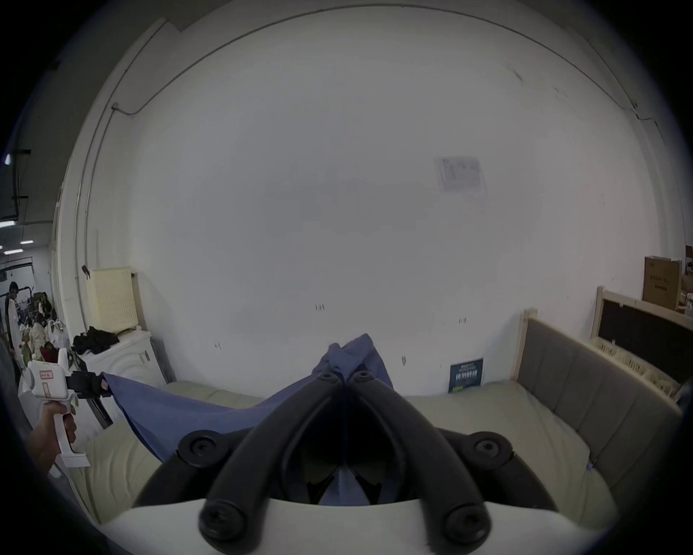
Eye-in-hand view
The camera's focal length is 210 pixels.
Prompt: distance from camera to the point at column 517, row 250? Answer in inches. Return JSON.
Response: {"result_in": 27.9}

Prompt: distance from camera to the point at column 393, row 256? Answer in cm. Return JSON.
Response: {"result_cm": 79.6}

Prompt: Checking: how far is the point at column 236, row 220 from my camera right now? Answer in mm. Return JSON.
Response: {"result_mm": 862}

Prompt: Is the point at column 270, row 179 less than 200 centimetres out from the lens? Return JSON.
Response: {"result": true}

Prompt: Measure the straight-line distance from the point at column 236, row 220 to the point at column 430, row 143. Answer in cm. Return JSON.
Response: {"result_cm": 94.8}

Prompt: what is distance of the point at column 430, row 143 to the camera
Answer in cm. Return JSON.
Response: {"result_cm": 72.1}

